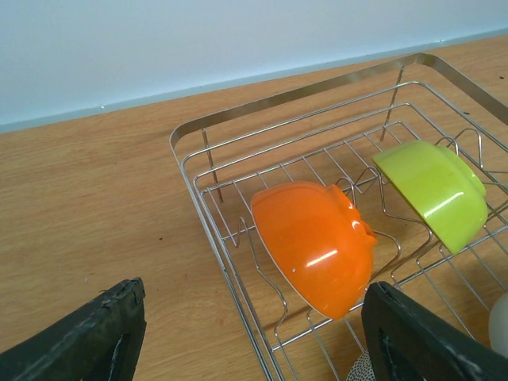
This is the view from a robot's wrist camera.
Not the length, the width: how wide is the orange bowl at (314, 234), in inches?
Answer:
4.0
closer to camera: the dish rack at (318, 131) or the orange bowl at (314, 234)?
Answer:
orange bowl
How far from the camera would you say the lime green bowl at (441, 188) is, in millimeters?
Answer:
244
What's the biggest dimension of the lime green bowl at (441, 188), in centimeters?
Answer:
9.3
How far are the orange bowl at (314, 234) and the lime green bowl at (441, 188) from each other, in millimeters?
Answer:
116
